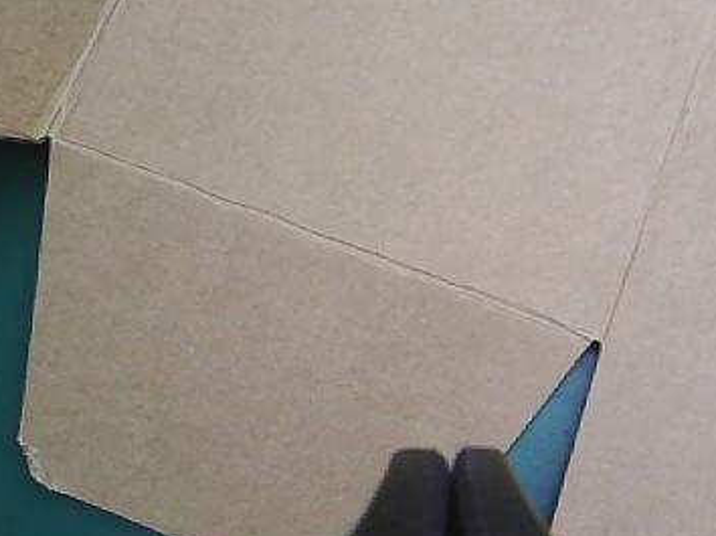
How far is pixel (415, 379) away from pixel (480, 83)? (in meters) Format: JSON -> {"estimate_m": 0.090}
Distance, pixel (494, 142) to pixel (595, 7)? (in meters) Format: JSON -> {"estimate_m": 0.053}
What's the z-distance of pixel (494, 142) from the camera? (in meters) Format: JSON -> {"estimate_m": 0.289}
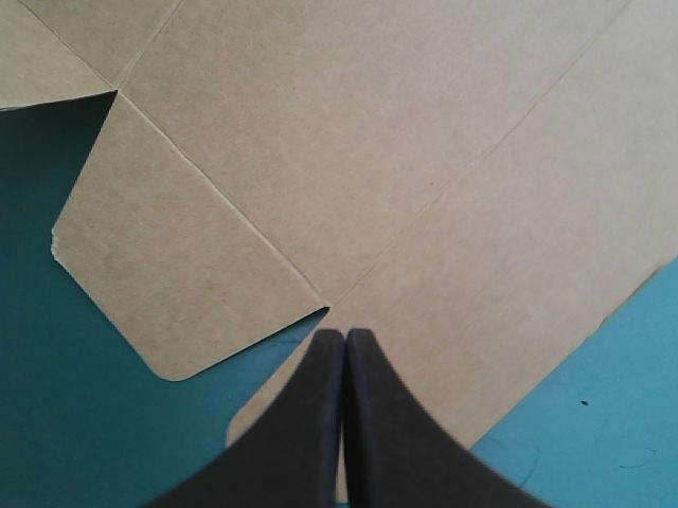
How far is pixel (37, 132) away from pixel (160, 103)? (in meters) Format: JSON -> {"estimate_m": 0.092}
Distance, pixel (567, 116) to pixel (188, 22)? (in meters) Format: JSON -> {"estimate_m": 0.210}
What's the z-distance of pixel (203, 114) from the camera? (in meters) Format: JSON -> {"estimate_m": 0.296}
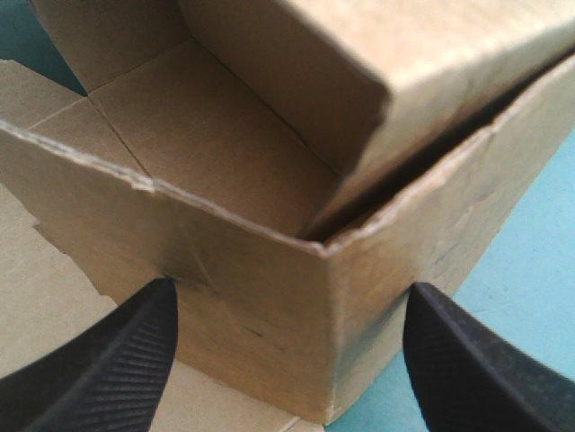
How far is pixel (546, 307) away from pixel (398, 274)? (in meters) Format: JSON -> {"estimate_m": 0.176}
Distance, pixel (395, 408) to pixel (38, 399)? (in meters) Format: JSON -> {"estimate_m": 0.193}
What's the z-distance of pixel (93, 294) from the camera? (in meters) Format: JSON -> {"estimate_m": 0.262}
